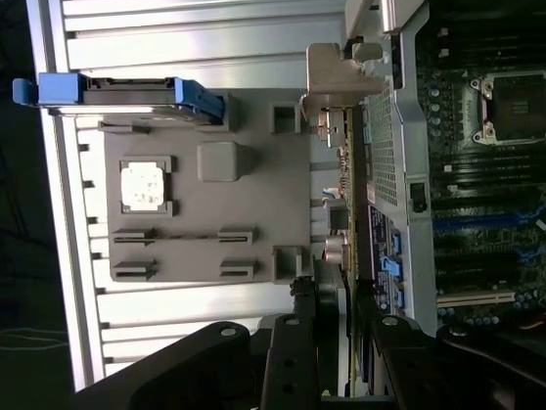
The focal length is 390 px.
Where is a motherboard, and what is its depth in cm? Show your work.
Location: (523, 97)
Edge pixels: (520, 20), (527, 310)
Span in pixels = √((527 − 520)² + (310 − 20)²) = 290 px
Actual span ≈ 30.5 cm
Distance from the camera = focal length × actual span / span in pixels = 390 × 30.5 / 290 = 41.0 cm
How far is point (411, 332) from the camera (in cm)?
10.5
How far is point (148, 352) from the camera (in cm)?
43.1
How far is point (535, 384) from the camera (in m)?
0.08
